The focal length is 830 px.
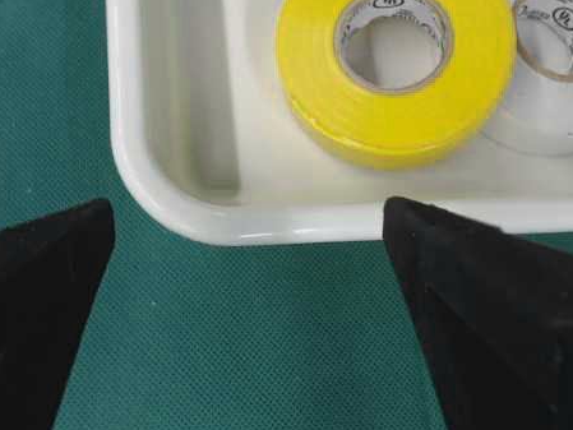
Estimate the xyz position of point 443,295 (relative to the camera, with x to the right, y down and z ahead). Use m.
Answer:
(0.023, 0.012, 0.125)

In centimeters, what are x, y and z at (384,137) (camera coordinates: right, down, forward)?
(3.1, -2.4, 26.0)

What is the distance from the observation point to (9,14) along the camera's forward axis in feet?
0.92

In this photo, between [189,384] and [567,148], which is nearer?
[189,384]

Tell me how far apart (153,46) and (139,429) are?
118mm

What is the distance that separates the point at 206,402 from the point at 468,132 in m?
0.12

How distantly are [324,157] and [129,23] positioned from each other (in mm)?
80

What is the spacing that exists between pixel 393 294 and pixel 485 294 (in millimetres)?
167

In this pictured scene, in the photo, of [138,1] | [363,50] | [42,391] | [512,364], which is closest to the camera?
[512,364]

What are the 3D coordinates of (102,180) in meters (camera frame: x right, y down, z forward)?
(-0.060, -0.011, 0.267)

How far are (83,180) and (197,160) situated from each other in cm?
3.8

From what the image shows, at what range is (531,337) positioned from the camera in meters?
0.09

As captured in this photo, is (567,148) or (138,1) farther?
(567,148)

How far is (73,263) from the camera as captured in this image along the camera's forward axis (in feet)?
0.43

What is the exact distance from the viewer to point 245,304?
10.36 inches

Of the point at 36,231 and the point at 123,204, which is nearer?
the point at 36,231

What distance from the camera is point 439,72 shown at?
0.27m

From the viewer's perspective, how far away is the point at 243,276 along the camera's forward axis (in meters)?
0.27

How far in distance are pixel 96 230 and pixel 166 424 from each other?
121 mm

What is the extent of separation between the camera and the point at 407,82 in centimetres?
28.8

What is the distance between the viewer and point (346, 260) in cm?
27.3

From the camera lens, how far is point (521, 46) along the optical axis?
295 mm

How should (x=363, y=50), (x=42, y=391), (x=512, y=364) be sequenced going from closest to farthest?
1. (x=512, y=364)
2. (x=42, y=391)
3. (x=363, y=50)
